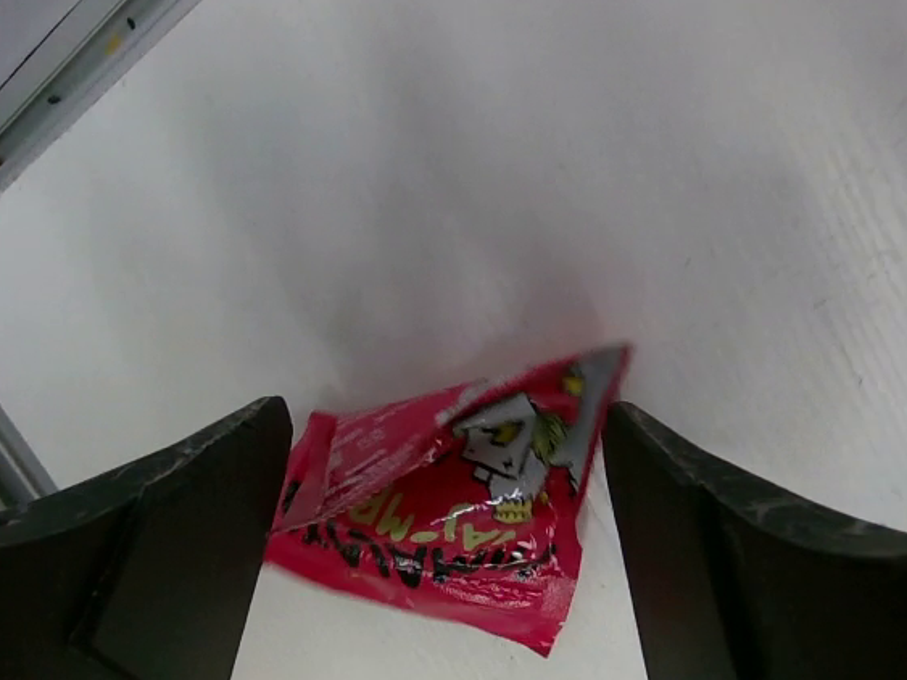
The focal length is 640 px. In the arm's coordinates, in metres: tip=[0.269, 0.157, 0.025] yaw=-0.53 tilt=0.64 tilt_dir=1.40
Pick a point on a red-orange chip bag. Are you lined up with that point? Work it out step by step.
Red-orange chip bag: pixel (430, 503)
Where the gripper would land if it went straight down: (443, 415)
Error right in the image ~ 0.000 m
Error up in the image ~ -0.016 m
Image right, in the arm's axes = (cos(yaw), sin(yaw)) = (cos(-0.53), sin(-0.53)) = (0.863, -0.506)
Image up, in the arm's axes = (-sin(yaw), cos(yaw)) = (0.506, 0.863)
Move = error right * image right + error up * image up = 0.000 * (0.863, -0.506) + (-0.016) * (0.506, 0.863) = (-0.008, -0.014) m
Target = tip + move = (0.269, 0.157) + (-0.008, -0.014) = (0.261, 0.143) m
Distance to move = sqrt((-0.008)**2 + (-0.014)**2) = 0.016 m
Lined up (within 0.02 m)? 0.016 < 0.02, so yes
